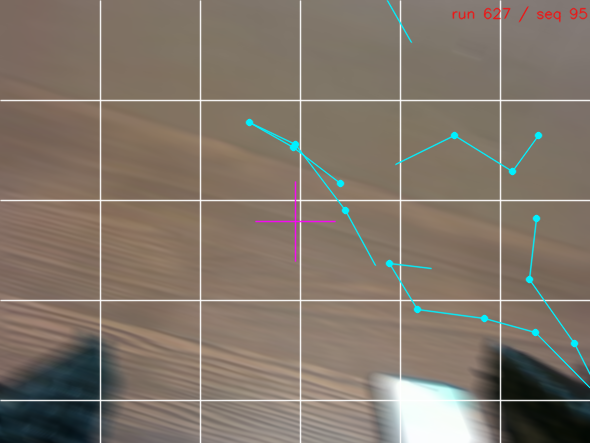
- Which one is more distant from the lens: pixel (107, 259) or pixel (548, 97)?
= pixel (548, 97)
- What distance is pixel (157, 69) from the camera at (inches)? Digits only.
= 22.4
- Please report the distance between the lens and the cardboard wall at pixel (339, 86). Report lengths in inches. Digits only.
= 22.4
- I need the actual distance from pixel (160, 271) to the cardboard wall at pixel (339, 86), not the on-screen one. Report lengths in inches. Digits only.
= 14.6
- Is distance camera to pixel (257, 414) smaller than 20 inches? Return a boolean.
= true
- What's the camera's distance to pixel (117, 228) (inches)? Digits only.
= 14.8
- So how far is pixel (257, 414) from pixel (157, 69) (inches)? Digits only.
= 19.3
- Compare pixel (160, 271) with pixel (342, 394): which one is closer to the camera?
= pixel (342, 394)
